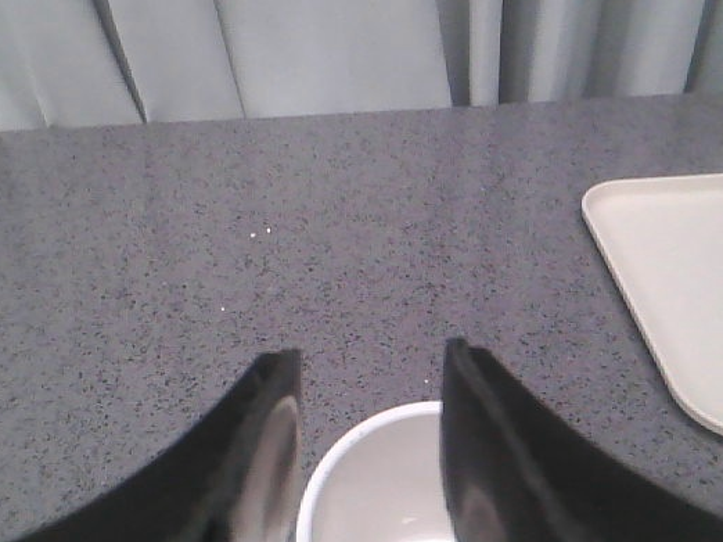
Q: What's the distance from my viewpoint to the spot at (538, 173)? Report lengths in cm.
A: Maybe 52.1cm.
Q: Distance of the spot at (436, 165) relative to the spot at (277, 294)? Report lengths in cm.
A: That's roughly 18.5cm.
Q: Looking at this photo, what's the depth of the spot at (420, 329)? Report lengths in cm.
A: Somewhere near 40.0cm.
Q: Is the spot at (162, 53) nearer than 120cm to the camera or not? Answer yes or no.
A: yes
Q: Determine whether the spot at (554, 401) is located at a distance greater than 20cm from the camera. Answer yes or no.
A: yes
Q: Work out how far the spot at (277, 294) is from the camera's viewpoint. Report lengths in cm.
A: It's 43.1cm away.
